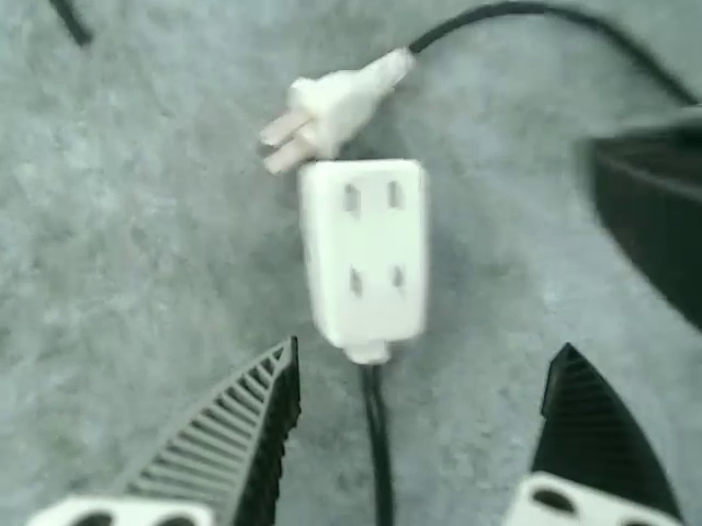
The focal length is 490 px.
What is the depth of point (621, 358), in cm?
17.6
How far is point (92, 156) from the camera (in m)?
0.13
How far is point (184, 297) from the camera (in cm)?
13.8
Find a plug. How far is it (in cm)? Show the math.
Location: (328, 111)
Endpoints: (304, 78), (359, 129)
Size in the image = √((359 − 304)² + (129 − 78)²) = 75 px
Physical size ≈ 2.1 cm
Depth = focal length × physical size / size in the image = 490 × 2.1 / 75 = 13.7 cm
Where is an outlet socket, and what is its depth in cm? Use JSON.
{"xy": [366, 247], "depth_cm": 12.7}
